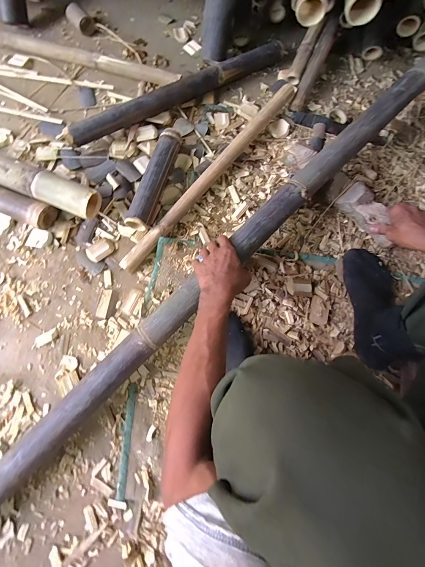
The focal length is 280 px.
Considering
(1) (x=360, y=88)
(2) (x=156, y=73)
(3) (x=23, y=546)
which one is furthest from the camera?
(1) (x=360, y=88)

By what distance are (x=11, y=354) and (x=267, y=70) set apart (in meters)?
0.981

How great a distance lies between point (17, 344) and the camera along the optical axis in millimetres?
604

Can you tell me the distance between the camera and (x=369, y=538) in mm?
129

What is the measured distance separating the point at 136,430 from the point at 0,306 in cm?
39.7

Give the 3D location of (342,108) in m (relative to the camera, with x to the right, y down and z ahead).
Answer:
(0.365, -0.501, 0.726)

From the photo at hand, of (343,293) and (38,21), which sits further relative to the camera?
(38,21)

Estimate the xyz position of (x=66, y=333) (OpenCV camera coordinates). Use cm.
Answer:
(-31.8, 9.9, 61.3)

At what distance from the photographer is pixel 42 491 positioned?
0.573 meters

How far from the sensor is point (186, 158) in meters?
0.671

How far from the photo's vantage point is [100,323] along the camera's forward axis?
0.618 metres

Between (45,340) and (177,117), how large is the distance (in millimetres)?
640

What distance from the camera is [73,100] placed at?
2.267 ft

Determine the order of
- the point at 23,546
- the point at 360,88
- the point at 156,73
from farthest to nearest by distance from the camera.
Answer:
the point at 360,88 > the point at 156,73 > the point at 23,546

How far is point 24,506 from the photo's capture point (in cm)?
56.7

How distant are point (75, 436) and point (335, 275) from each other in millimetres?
642

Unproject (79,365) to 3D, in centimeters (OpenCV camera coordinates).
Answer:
(-28.1, 16.2, 60.5)

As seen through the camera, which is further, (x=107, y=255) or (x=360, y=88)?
(x=360, y=88)

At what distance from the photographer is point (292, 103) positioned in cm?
70.5

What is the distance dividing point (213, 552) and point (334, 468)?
117 millimetres

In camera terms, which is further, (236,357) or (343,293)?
(343,293)

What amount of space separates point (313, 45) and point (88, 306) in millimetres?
910

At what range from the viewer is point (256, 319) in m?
0.631
